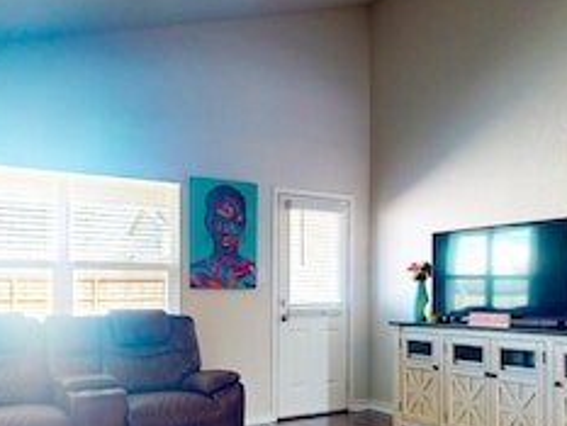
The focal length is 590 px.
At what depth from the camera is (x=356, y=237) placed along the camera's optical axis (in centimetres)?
566

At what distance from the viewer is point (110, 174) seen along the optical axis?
4.44 meters

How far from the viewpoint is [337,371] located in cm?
538

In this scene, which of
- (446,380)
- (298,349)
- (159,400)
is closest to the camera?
(159,400)

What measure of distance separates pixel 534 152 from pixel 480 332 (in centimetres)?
136

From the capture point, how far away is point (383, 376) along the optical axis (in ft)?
17.8

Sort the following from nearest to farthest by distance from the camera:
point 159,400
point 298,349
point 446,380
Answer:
point 159,400 < point 446,380 < point 298,349

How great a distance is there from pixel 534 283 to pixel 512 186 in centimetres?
88

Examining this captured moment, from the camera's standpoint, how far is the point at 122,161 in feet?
14.8

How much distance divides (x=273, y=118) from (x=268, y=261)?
1.26m

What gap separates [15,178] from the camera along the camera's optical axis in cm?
417

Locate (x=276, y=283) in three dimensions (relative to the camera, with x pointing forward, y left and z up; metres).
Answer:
(5.12, 0.07, -0.64)

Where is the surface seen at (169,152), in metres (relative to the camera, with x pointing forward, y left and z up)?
(4.72, 0.91, 0.45)

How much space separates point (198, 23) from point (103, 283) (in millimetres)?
2230

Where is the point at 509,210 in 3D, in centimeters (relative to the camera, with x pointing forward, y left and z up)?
(445, -165, -1)

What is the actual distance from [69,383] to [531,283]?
9.79ft

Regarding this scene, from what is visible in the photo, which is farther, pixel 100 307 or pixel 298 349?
pixel 298 349

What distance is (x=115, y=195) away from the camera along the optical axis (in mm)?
4533

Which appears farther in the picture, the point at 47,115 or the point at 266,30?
the point at 266,30

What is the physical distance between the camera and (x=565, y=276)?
371cm

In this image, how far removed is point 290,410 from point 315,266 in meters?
1.31

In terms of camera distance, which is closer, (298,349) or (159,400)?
(159,400)

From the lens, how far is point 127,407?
10.8 ft
